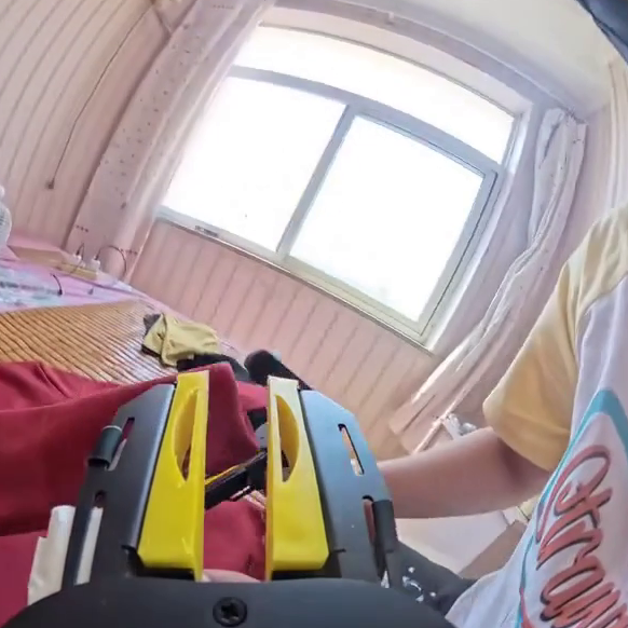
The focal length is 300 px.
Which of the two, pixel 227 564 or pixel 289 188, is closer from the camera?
pixel 227 564

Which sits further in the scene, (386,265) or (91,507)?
(386,265)

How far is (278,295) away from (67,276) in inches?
42.92

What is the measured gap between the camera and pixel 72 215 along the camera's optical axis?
1594 mm

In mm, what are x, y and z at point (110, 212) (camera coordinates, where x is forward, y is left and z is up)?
(1605, 1230, 708)

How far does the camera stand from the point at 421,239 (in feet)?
6.03

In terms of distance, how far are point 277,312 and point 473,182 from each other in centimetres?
151.9

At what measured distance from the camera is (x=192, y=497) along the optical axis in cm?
6.0

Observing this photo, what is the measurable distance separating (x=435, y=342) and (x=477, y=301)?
0.34 metres

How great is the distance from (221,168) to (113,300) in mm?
1282

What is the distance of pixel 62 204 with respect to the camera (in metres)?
1.48

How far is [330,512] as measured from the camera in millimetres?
65

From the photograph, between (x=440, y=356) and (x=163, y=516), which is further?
(x=440, y=356)

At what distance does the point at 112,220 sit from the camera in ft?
5.26

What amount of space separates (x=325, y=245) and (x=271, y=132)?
0.86 meters

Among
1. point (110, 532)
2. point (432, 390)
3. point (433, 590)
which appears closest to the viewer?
point (110, 532)

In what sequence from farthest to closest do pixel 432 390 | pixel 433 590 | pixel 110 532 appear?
pixel 432 390 → pixel 433 590 → pixel 110 532

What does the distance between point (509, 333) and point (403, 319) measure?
2.064 ft

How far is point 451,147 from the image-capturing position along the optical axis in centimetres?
180.7

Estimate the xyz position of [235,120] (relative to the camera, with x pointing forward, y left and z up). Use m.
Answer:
(1.882, 0.462, 1.370)

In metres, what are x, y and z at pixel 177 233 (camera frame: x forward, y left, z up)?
(1.739, 0.814, 0.525)

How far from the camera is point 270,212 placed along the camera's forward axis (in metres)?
1.89

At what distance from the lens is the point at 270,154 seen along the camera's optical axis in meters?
1.88
